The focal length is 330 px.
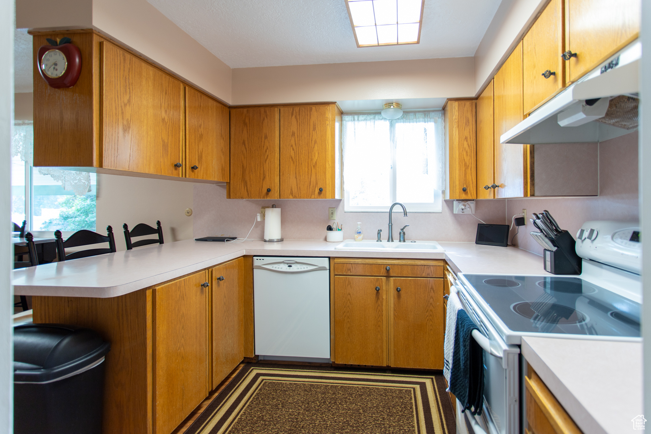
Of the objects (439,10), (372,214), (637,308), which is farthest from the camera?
(372,214)

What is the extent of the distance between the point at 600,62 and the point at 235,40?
2088 millimetres

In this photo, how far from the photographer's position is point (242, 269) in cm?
246

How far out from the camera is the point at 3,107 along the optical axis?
279 millimetres

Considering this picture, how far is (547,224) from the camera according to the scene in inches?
60.1

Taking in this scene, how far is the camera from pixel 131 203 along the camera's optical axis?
2.90m

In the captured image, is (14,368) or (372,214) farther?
(372,214)

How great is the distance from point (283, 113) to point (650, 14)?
264cm

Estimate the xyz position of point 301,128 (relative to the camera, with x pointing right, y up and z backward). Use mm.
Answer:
(-196, 718, -2705)

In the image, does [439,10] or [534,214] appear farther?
[439,10]

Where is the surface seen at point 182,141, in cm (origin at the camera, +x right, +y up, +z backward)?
(-97, 51, -227)

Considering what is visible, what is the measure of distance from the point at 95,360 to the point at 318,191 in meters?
1.78

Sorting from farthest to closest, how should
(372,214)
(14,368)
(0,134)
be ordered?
(372,214), (14,368), (0,134)

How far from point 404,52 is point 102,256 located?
2454 mm

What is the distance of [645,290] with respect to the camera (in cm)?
27

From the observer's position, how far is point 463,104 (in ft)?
8.37

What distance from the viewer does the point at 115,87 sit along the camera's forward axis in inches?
67.2

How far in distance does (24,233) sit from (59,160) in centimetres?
251

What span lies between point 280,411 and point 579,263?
5.66ft

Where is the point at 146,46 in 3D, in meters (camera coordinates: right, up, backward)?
(-1.00, 0.96, -1.87)

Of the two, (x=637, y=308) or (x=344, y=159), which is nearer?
(x=637, y=308)

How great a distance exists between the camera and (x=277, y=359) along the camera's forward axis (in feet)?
8.29

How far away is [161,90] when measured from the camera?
2.05 m
